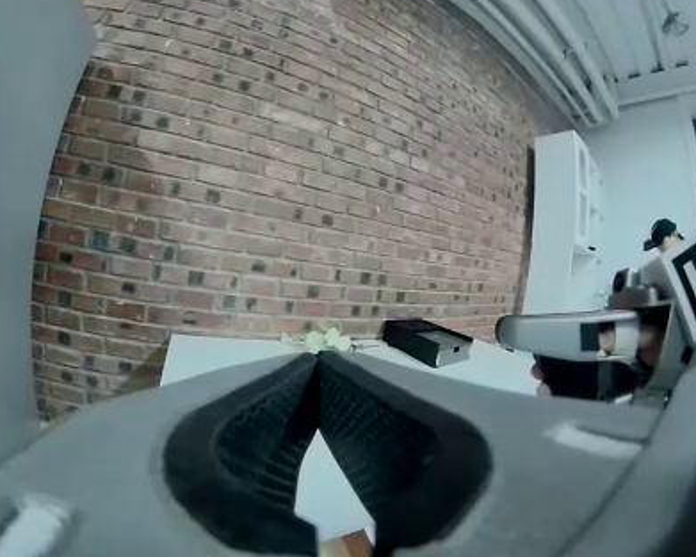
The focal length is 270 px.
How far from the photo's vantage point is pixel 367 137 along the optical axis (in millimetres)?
868

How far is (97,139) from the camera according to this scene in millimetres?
468

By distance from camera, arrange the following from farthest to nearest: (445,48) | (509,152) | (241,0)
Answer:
(509,152) > (445,48) > (241,0)

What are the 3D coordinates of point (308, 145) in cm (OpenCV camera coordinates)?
(-12.0, -41.9, 76.8)

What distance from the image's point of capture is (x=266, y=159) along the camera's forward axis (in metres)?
0.713

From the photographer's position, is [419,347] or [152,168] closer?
[152,168]

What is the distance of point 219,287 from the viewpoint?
0.723 metres

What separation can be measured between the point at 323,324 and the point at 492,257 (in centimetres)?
99.1

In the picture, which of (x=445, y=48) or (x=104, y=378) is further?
(x=445, y=48)

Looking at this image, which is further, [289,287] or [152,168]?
[289,287]

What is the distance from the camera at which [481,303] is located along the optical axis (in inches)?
53.93

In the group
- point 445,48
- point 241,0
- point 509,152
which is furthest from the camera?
point 509,152

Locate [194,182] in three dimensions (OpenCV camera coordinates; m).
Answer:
(-0.418, -0.252, 0.629)

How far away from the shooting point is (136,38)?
0.432 meters

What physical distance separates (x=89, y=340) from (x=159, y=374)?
22.1 centimetres

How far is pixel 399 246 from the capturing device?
3.353 feet

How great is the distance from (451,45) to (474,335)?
1.509 m

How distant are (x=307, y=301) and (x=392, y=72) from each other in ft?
3.097

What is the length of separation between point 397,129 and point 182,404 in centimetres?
108.3

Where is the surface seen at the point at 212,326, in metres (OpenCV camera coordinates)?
(-0.389, 0.151, 0.734)

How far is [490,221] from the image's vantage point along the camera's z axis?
130.9 centimetres

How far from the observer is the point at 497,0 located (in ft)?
2.941

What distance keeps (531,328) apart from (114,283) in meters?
0.848
